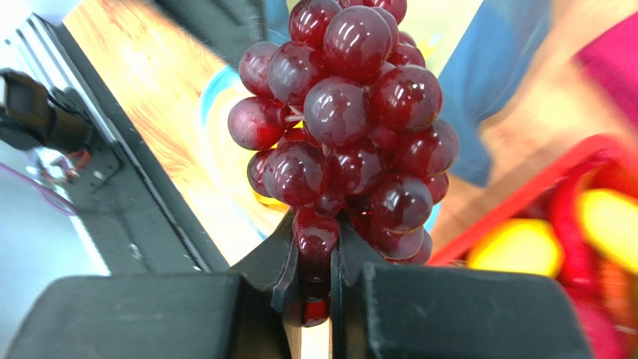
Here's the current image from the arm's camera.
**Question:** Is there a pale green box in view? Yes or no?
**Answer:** no

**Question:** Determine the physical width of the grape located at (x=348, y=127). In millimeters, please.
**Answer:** ~19 mm

